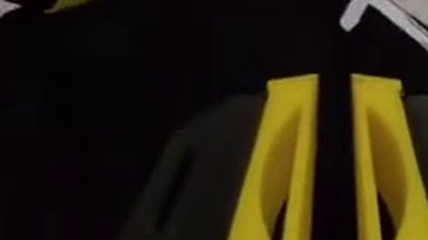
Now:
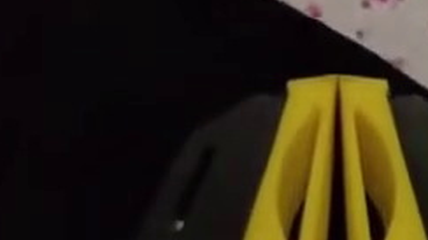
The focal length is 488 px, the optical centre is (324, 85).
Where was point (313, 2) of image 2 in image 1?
out of view
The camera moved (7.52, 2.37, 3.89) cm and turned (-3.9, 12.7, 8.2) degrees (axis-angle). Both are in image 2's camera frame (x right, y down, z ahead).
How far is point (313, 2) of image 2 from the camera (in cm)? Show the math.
Same point in image 1: out of view, so can't triangulate
Estimated depth ≈ 18.7 cm
